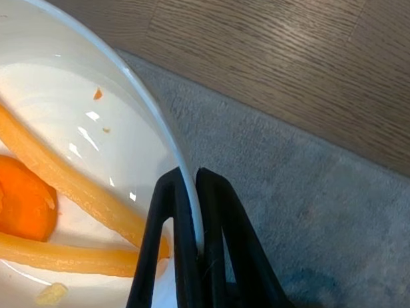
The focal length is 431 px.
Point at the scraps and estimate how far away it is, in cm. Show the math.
Pixel: (4, 198)
Opposite edges: (0, 231), (16, 159)
Size in pixels = √((16 - 0)² + (231 - 159)²) = 74 px
Actual size ≈ 2.6 cm
Distance = focal length · actual size / size in pixels = 431 · 2.6 / 74 = 15.1 cm
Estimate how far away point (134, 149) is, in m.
0.136
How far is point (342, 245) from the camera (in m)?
0.732
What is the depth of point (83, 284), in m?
0.158
